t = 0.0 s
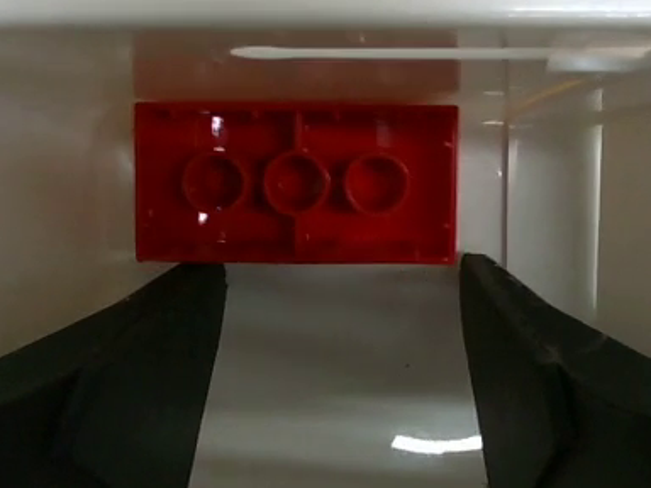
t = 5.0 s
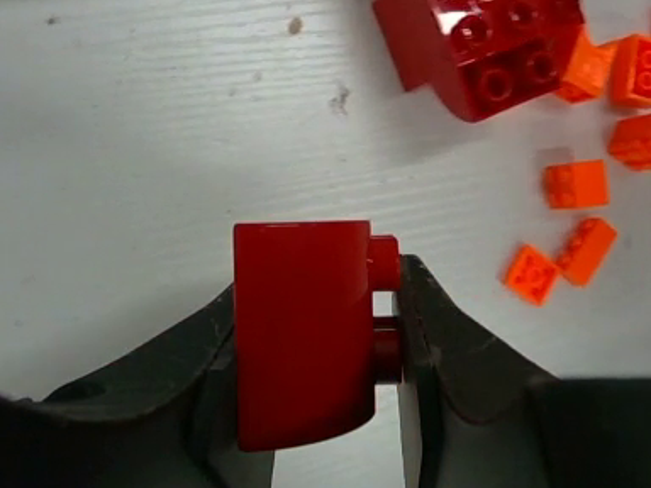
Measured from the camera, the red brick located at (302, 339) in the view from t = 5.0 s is 4.1 inches away.
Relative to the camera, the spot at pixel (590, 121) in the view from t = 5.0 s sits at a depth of 9.2 inches.
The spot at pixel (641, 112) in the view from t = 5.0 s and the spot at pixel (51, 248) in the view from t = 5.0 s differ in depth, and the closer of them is the spot at pixel (51, 248) in the view from t = 5.0 s.
